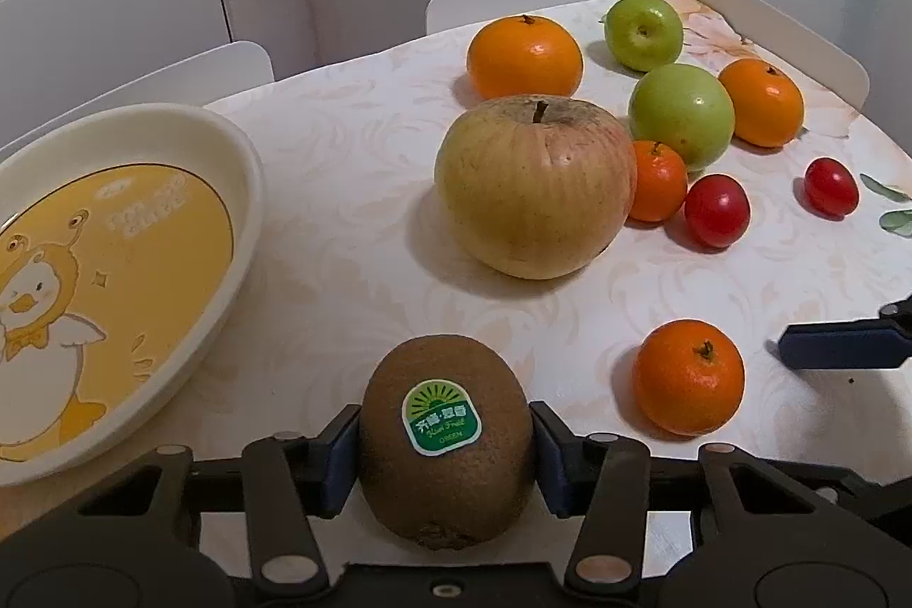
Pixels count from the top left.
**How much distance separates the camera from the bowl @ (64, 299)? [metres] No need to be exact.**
The depth is 0.18 m.

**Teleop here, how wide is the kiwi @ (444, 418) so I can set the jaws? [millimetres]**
I'd estimate 43 mm.

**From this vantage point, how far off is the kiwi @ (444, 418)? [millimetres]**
Maybe 126 mm.

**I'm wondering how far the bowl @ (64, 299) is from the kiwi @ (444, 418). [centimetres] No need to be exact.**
Just about 17 cm.

